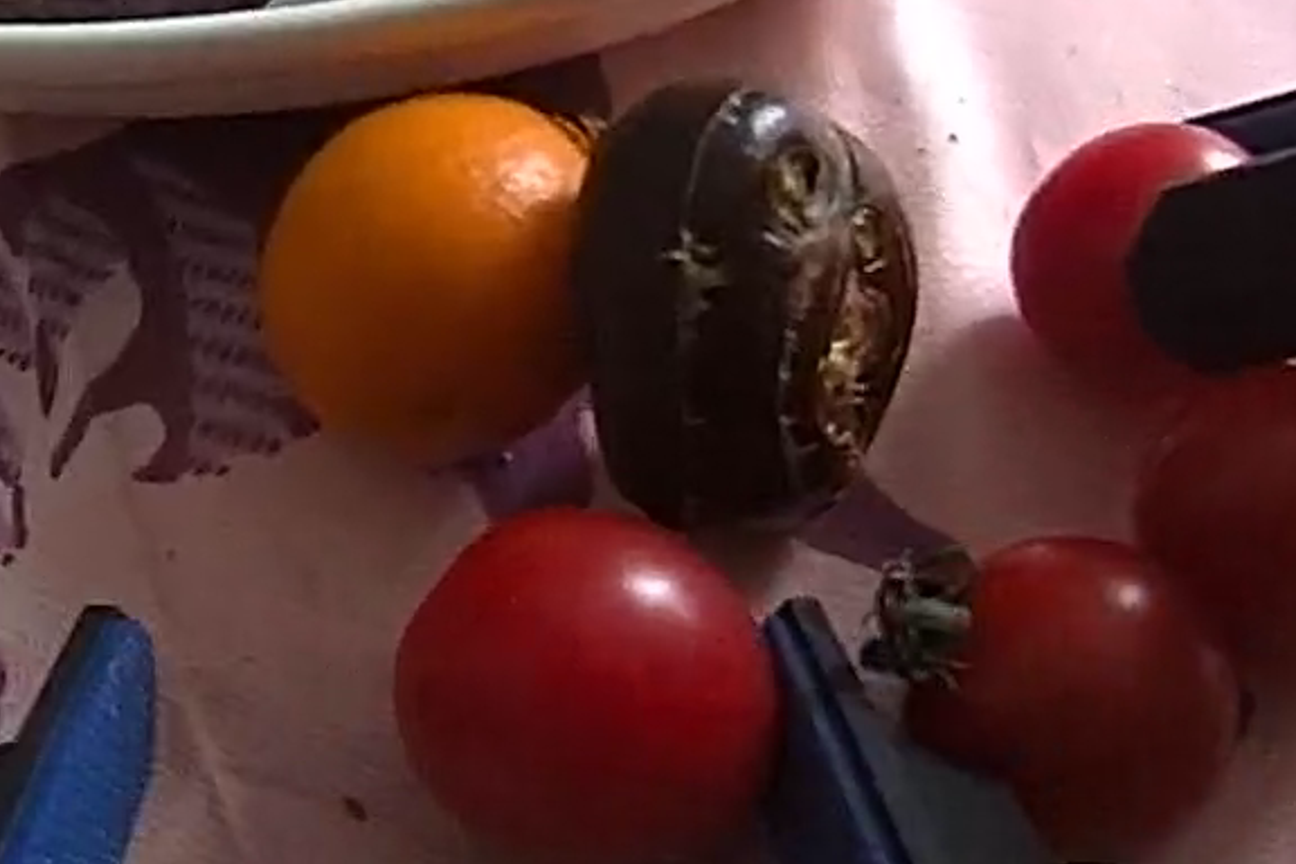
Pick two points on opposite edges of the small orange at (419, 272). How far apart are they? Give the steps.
True size ≈ 3.4 cm
Opposite edges: (410, 459), (429, 95)
Size in the image = √((429 − 410)² + (459 − 95)²) = 364 px
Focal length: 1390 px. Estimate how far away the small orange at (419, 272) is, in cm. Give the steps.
Depth = focal length × true size ÷ size in the image = 1390 × 3.4 ÷ 364 = 13.0 cm
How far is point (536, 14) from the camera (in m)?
0.137
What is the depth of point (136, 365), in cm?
15.6
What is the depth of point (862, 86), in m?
0.167
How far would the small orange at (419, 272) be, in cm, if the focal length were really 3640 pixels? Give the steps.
Depth = focal length × true size ÷ size in the image = 3640 × 3.4 ÷ 364 = 34.0 cm
